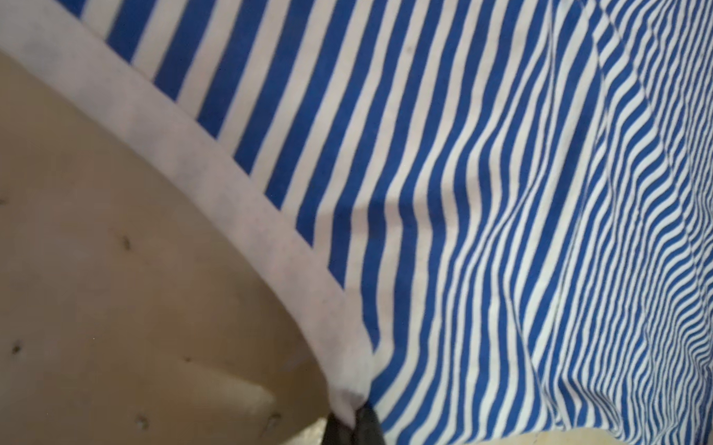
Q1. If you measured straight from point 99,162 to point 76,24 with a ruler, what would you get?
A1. 2.3 cm

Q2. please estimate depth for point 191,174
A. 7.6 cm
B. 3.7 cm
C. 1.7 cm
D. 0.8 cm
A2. A

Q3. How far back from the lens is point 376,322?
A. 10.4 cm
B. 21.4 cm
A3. A

